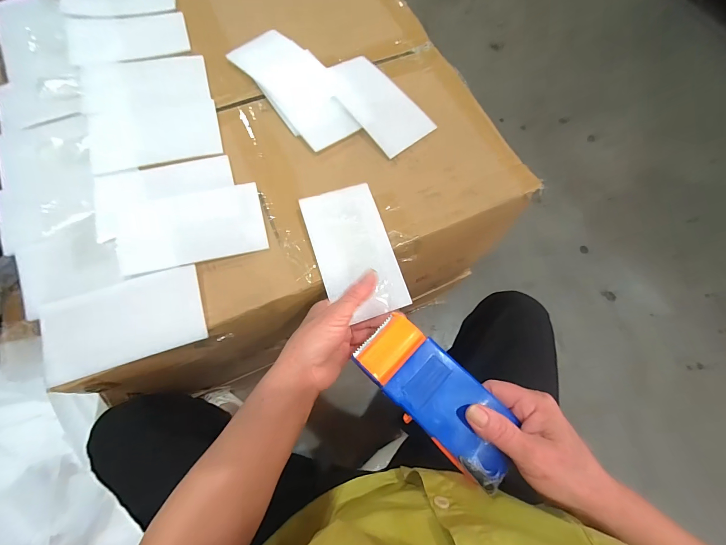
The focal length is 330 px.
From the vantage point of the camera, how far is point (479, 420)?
24.4 centimetres

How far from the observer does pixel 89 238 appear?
339 millimetres

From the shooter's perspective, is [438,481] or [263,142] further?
[263,142]

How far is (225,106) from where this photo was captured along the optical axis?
419mm

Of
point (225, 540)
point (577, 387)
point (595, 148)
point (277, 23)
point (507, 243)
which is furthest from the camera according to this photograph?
point (595, 148)

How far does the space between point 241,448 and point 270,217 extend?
22.6 cm

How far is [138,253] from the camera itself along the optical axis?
0.34 metres

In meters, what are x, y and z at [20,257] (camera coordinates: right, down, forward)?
(-0.347, -0.015, 0.334)

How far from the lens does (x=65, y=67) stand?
1.352 ft

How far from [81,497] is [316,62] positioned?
2.412ft

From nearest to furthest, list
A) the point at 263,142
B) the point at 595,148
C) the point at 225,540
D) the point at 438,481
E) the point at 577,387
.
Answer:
the point at 225,540 → the point at 438,481 → the point at 263,142 → the point at 577,387 → the point at 595,148

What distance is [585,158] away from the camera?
114.0cm

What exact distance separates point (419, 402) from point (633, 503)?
6.37 inches

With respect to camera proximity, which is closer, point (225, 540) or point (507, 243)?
point (225, 540)

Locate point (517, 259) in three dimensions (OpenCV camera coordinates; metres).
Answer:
(0.472, -0.038, 1.006)

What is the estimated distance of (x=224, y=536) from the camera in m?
0.24

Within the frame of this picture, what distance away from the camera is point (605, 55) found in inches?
58.11

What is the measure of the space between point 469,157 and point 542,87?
0.92m

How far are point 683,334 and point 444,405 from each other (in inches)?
39.42

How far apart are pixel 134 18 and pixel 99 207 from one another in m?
0.30

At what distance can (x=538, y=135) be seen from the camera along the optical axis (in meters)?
1.11

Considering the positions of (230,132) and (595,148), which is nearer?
(230,132)

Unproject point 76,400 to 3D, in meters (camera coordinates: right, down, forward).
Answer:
(-0.468, 0.209, 0.540)
